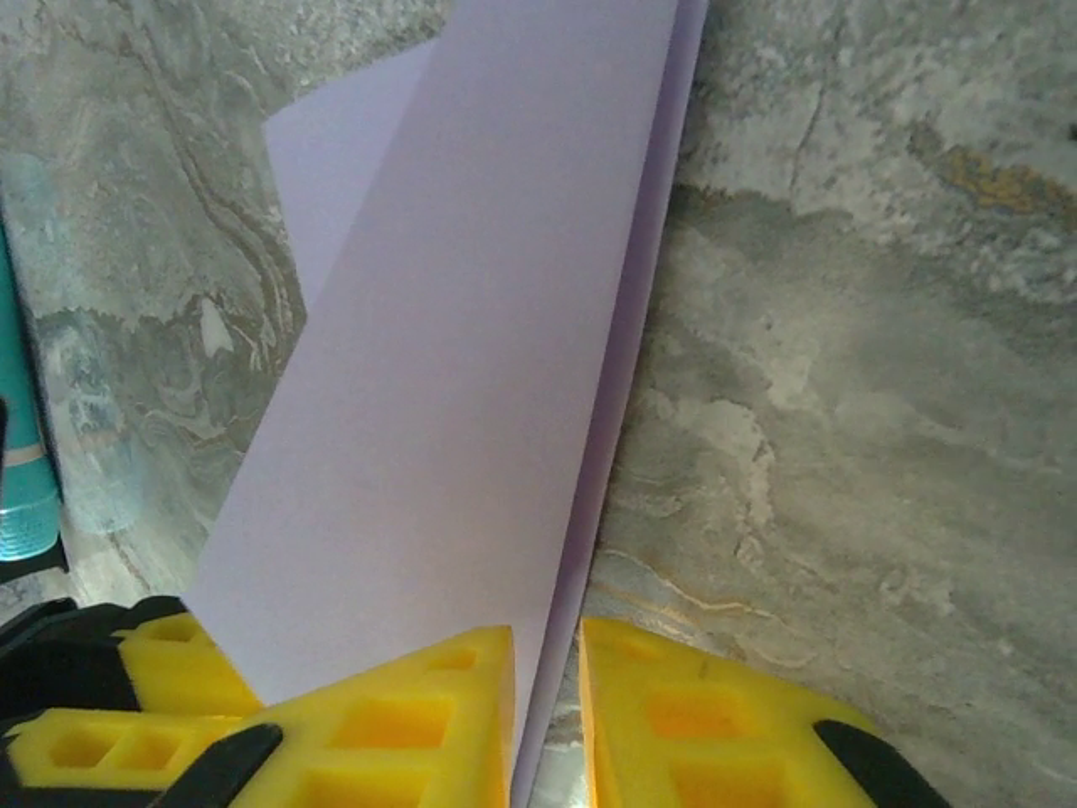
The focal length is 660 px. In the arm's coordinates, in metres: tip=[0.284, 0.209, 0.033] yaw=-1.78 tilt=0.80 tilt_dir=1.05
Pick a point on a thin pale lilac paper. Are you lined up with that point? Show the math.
Thin pale lilac paper: at (330, 192)
Where the gripper would land, going straight down: (625, 605)
Gap right in the picture ≈ -0.073 m
Gap up in the picture ≈ 0.070 m
Picture right, in the arm's axes = (cos(yaw), sin(yaw)) = (cos(-1.78), sin(-1.78)) = (-0.208, -0.978)
Picture up, in the arm's axes = (-sin(yaw), cos(yaw)) = (0.978, -0.208)
Move = gap right · picture right + gap up · picture up = -0.073 · (-0.208, -0.978) + 0.070 · (0.978, -0.208) = (0.084, 0.057) m
Target = tip + move = (0.284, 0.209) + (0.084, 0.057) = (0.368, 0.266) m
Length of the move = √(0.084² + 0.057²) = 0.102 m
Lined up (within 0.02 m)? 0.102 ≥ 0.02, so no
